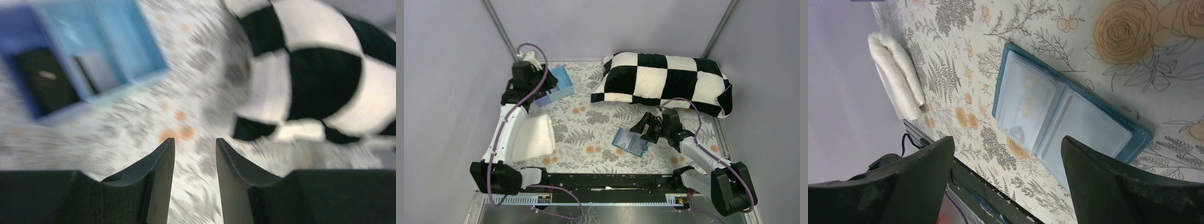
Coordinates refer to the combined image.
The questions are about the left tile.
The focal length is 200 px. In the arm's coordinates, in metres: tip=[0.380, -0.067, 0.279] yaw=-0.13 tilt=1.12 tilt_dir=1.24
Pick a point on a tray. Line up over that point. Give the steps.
Tray: pixel (140, 42)
Going straight down, the gripper lands at: (145, 150)
Error right in the picture ~ -0.026 m
Error up in the picture ~ 0.216 m
Picture right, in the arm's axes = (cos(yaw), sin(yaw)) = (cos(-0.13), sin(-0.13)) = (0.992, -0.130)
Picture up, in the arm's axes = (-sin(yaw), cos(yaw)) = (0.130, 0.992)
Move = error right * picture right + error up * picture up = -0.026 * (0.992, -0.130) + 0.216 * (0.130, 0.992) = (0.002, 0.218) m
New position = tip + move = (0.380, -0.067) + (0.002, 0.218) = (0.382, 0.151) m
Length of the move = sqrt(0.002**2 + 0.218**2) = 0.218 m
Lined up before moving (within 0.02 m)? 0.218 >= 0.02, so no
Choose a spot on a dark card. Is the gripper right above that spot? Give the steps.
Dark card: pixel (44, 84)
Going straight down, the gripper lands at: (145, 150)
Error right in the picture ~ -0.173 m
Error up in the picture ~ 0.102 m
Picture right, in the arm's axes = (cos(yaw), sin(yaw)) = (cos(-0.13), sin(-0.13)) = (0.992, -0.130)
Picture up, in the arm's axes = (-sin(yaw), cos(yaw)) = (0.130, 0.992)
Move = error right * picture right + error up * picture up = -0.173 * (0.992, -0.130) + 0.102 * (0.130, 0.992) = (-0.158, 0.124) m
New position = tip + move = (0.380, -0.067) + (-0.158, 0.124) = (0.222, 0.057) m
Length of the move = sqrt((-0.158)**2 + 0.124**2) = 0.201 m
Lined up (within 0.02 m)? 0.201 >= 0.02, so no
